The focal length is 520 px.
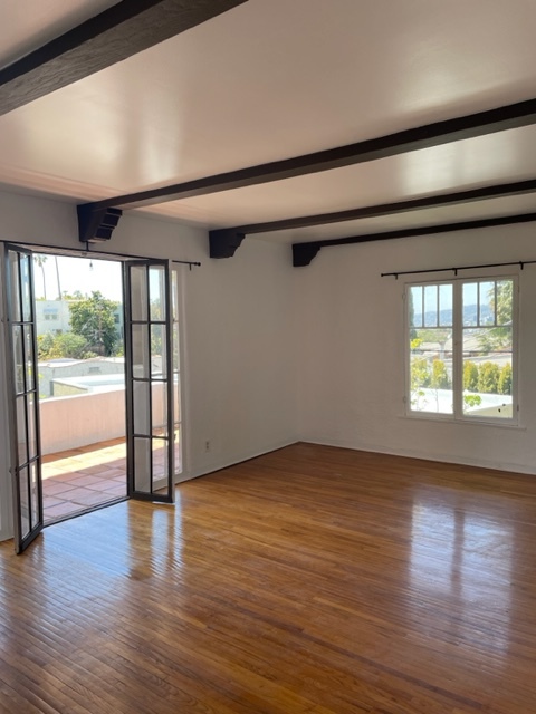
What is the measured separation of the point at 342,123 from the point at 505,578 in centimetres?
284

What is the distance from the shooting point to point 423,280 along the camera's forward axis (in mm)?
5992

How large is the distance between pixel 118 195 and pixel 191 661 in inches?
127

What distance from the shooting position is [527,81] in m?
2.22

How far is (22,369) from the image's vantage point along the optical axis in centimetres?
387

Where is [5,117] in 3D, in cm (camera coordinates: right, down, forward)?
(-124, -113, 247)

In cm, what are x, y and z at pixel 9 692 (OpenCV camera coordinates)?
(-114, 148, 230)

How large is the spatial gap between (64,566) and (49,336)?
4.91 metres

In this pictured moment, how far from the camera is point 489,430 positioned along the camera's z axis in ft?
18.5

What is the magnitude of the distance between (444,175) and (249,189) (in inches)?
55.4

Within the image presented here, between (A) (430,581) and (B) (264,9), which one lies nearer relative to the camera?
(B) (264,9)

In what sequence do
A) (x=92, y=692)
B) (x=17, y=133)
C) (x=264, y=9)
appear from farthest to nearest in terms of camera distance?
1. (x=17, y=133)
2. (x=92, y=692)
3. (x=264, y=9)

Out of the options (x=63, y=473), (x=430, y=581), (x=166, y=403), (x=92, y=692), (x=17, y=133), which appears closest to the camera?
(x=92, y=692)

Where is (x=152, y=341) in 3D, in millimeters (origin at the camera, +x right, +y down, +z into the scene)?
(-1073, -140, 4859)

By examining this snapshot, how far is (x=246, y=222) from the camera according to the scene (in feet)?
17.4

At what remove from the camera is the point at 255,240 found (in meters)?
6.29

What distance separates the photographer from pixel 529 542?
374 cm

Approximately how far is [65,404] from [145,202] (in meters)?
4.09

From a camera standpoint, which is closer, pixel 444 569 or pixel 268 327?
pixel 444 569

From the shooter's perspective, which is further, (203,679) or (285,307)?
(285,307)

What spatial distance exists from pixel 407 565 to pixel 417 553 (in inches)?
7.7

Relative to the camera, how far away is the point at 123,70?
2.04 m

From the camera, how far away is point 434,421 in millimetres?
5992
